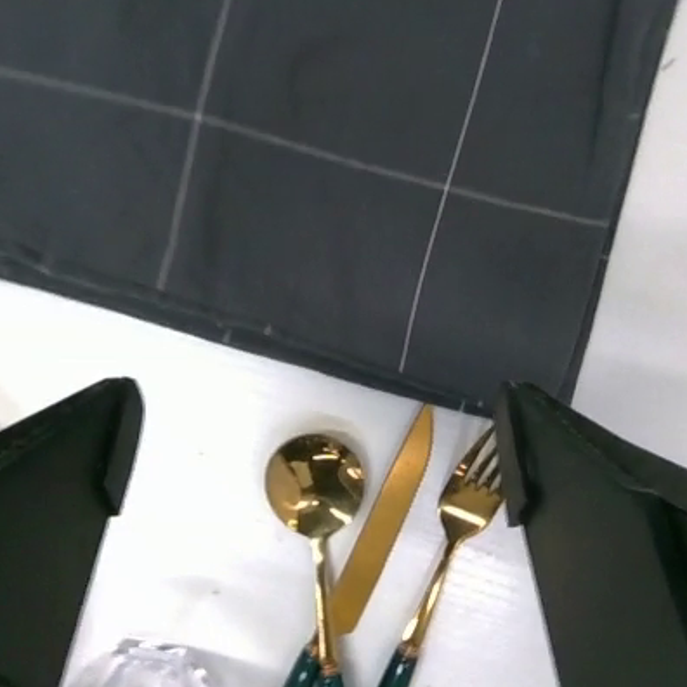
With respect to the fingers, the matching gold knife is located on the right.
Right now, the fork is 0.153 m from the gripper tips.
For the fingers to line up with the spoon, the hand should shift 0.006 m left.
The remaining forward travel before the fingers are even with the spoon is 0.044 m.
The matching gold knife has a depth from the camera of 0.282 m.
